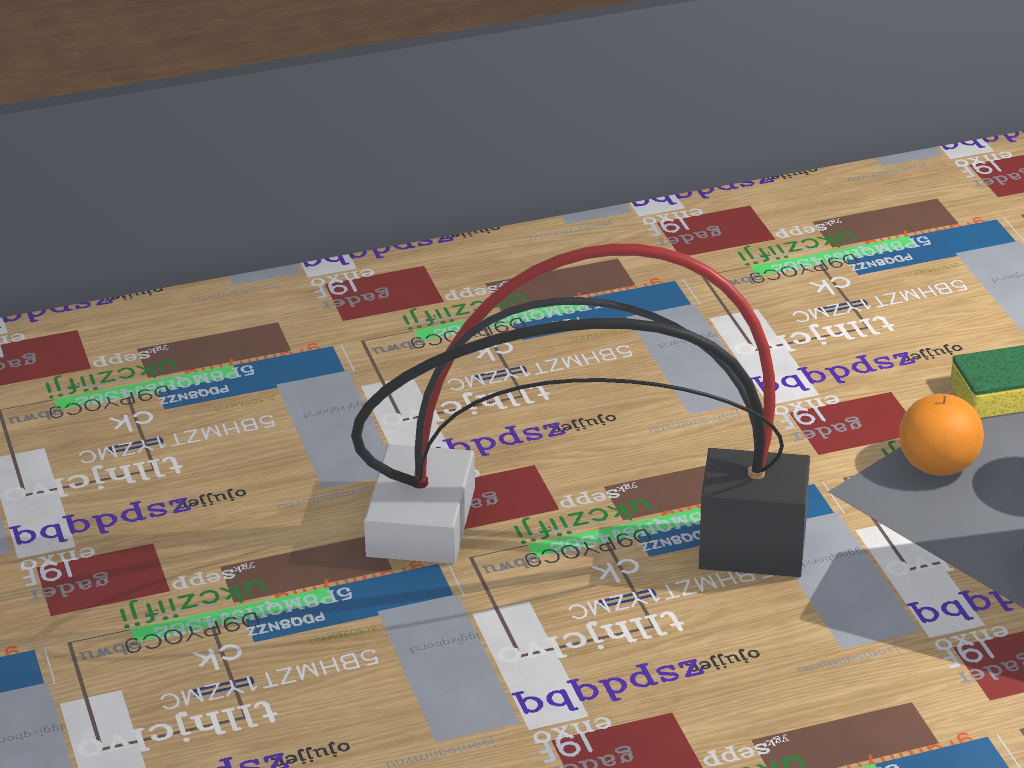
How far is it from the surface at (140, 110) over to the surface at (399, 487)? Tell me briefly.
approx 0.53 m
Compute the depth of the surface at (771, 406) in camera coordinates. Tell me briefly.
Somewhere near 2.56 m.
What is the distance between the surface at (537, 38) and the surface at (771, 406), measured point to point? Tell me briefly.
approx 0.62 m
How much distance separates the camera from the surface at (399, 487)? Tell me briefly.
About 2.65 m from the camera.
